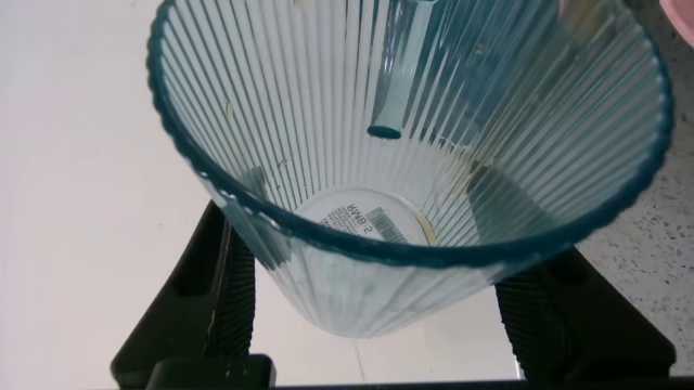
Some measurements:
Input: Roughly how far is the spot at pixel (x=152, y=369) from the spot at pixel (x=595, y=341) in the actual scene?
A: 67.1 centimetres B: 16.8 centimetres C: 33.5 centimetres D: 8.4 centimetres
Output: D
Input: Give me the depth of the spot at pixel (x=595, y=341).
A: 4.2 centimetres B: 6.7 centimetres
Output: B
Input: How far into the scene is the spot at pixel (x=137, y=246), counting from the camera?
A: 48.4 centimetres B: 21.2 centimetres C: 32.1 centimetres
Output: A
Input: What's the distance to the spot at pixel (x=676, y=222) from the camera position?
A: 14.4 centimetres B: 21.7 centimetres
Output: B
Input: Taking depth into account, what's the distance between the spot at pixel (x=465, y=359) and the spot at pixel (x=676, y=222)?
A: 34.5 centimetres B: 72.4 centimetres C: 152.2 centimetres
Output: A
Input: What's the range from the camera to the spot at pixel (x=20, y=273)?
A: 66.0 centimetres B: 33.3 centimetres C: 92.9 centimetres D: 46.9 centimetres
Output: D
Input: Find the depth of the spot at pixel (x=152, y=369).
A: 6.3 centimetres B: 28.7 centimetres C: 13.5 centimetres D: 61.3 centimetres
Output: A
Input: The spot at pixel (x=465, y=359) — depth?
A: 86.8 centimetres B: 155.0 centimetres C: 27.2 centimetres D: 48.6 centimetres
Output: D
